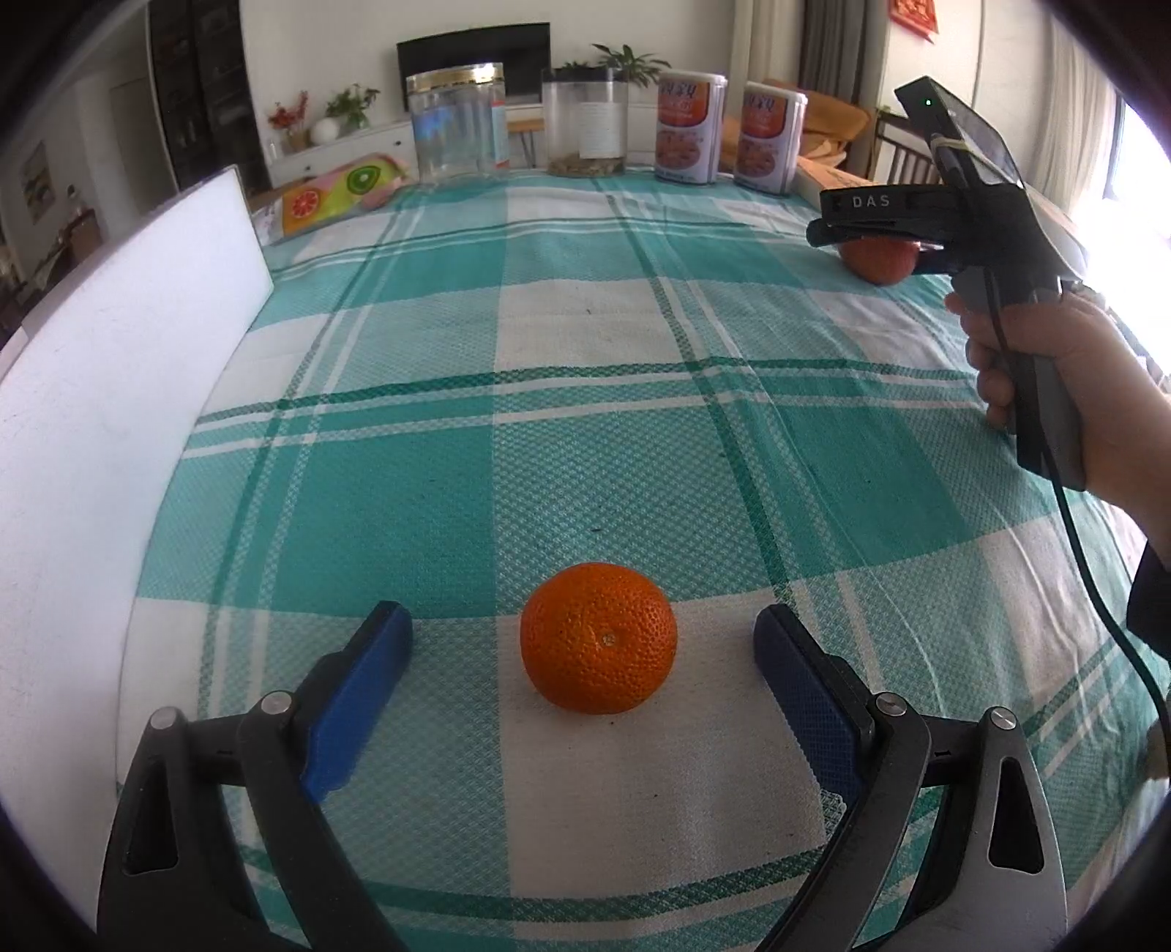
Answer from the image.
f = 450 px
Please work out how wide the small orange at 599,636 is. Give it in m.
~0.03 m.

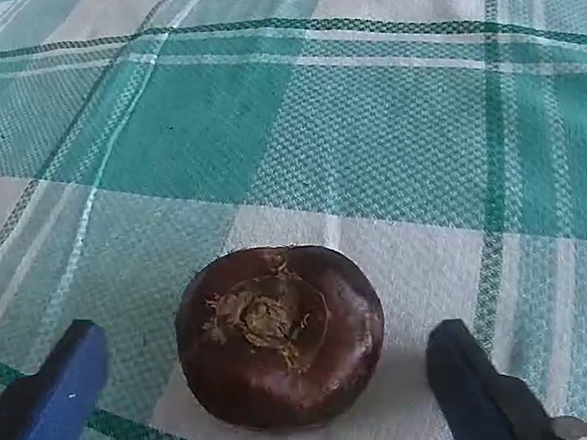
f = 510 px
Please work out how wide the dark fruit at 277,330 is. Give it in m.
~0.04 m.

